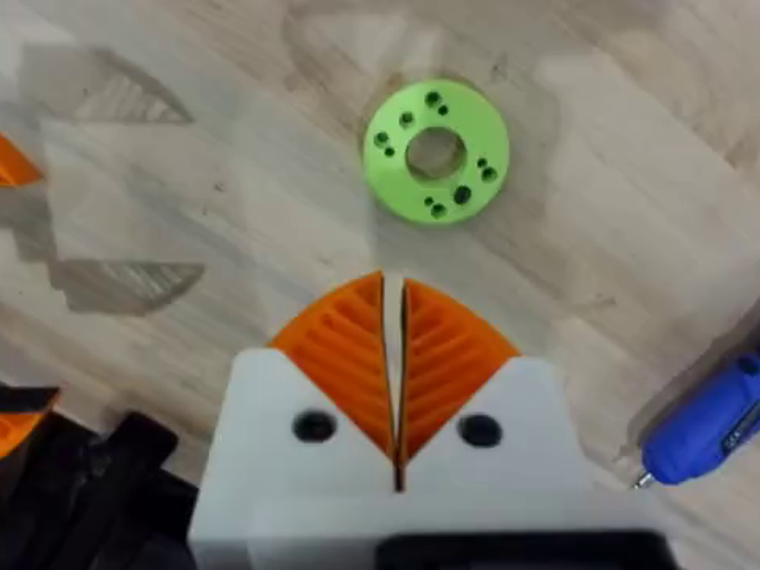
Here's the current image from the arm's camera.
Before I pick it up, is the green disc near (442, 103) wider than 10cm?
no
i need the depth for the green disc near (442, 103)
33.6cm
